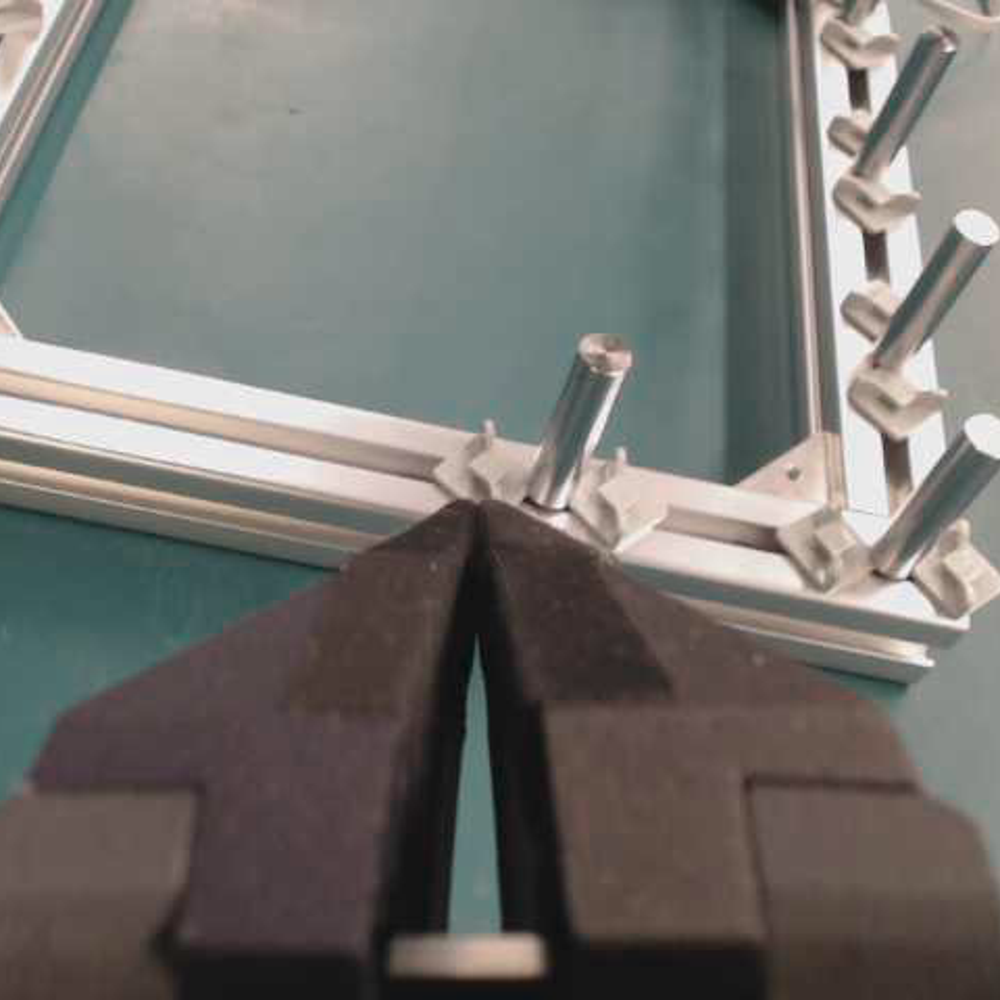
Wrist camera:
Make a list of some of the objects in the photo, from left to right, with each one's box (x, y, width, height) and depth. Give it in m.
- grey plastic clip: [433, 419, 96, 85]; 0.327 m
- silver metal rod: [527, 333, 106, 177]; 0.305 m
- grey plastic clip: [571, 448, 98, 102]; 0.325 m
- grey plastic clip: [777, 506, 94, 86]; 0.324 m
- grey plastic clip: [821, 19, 79, 52]; 0.461 m
- grey plastic clip: [827, 108, 46, 48]; 0.430 m
- grey plastic clip: [833, 173, 88, 62]; 0.411 m
- grey plastic clip: [842, 281, 58, 61]; 0.383 m
- grey plastic clip: [848, 365, 100, 77]; 0.361 m
- silver metal rod: [852, 27, 106, 152]; 0.382 m
- silver metal rod: [873, 210, 127, 161]; 0.330 m

